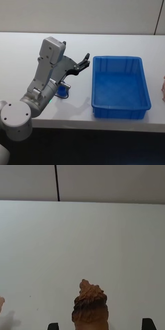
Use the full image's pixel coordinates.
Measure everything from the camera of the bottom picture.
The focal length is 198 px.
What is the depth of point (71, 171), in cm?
41.8
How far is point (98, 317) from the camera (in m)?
0.161
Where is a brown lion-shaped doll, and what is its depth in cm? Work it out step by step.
Pixel: (91, 321)
Opposite edges: (74, 325), (108, 325)
Size in pixels = 108 - 74 = 34 px
True size: about 2.9 cm
Depth = focal length * true size / size in pixels = 198 * 2.9 / 34 = 16.9 cm
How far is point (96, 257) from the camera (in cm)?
31.2
